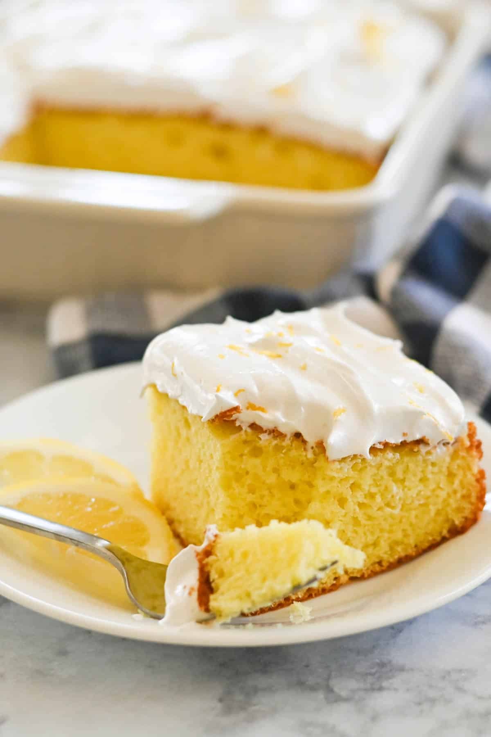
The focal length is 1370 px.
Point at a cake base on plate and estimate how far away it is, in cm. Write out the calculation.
Location: (312, 487)
Endpoints: (153, 464), (480, 511)
Span in pixels = √((480 − 153)² + (511 − 464)²) = 330 px
True span ≈ 8.3 cm
Distance from the camera = focal length × true span ÷ span in pixels = 1370 × 8.3 ÷ 330 = 34.5 cm
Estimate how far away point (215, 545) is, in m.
0.317
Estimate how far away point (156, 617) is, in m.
0.318
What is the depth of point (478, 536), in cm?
34.4
